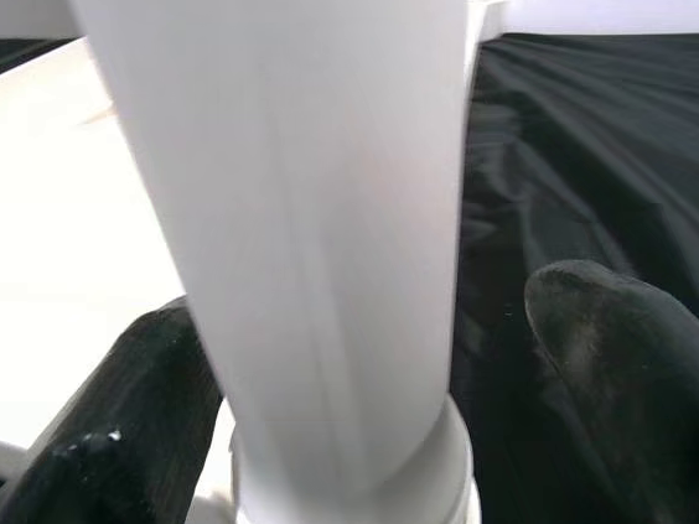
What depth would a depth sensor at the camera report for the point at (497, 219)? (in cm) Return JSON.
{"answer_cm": 24.7}
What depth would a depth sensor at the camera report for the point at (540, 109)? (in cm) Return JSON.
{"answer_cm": 36.5}
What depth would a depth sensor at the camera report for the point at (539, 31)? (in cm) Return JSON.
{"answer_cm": 47.4}
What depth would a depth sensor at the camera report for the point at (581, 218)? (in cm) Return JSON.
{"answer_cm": 24.5}
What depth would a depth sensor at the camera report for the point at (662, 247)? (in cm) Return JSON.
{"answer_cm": 22.2}
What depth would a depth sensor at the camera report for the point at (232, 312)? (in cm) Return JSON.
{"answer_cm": 6.2}
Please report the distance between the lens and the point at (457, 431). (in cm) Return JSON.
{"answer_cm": 9.1}
